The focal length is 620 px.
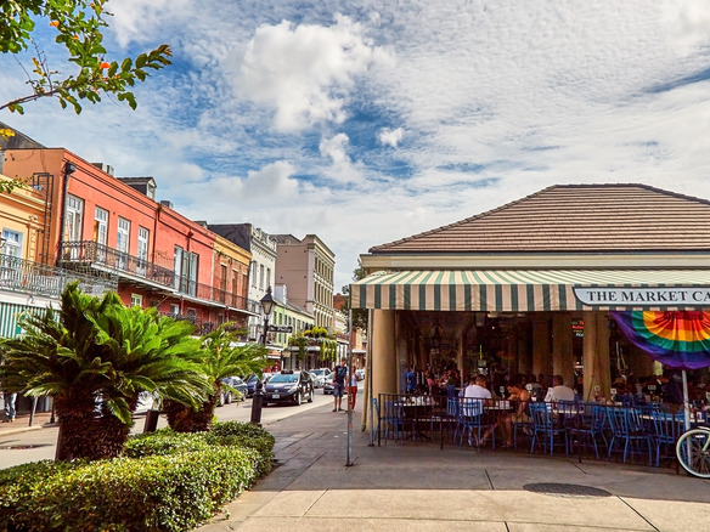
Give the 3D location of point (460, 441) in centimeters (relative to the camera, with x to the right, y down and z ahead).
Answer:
(205, 342, 1196)

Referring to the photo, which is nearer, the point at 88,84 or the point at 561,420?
the point at 88,84

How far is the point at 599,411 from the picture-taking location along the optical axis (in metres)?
10.3

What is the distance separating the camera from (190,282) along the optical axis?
32179 mm

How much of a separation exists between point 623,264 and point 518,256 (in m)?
2.25

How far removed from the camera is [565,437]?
34.5 feet

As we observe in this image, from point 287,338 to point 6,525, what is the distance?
4471cm

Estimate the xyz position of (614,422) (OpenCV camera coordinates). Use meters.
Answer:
(4.38, 2.64, 10.30)

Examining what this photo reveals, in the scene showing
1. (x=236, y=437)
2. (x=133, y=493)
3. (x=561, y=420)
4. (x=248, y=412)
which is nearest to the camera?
(x=133, y=493)

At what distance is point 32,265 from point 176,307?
11.9 metres

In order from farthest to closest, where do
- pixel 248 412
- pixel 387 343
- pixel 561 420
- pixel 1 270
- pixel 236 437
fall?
pixel 248 412 → pixel 1 270 → pixel 387 343 → pixel 561 420 → pixel 236 437

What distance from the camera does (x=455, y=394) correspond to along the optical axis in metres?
14.6

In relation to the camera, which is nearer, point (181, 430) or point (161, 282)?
point (181, 430)

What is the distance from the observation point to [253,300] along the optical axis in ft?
140

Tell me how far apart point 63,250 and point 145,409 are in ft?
21.5

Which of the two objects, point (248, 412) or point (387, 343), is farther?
point (248, 412)

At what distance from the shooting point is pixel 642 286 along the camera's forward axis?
32.9 feet

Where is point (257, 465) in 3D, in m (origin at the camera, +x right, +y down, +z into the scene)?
(-1.40, 2.86, 8.83)

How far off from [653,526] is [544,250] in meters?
8.23

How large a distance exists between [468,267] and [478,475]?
5906mm

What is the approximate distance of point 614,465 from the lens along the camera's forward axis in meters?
9.72

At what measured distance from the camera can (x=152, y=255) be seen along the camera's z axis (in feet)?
95.7

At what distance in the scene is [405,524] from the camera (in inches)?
249
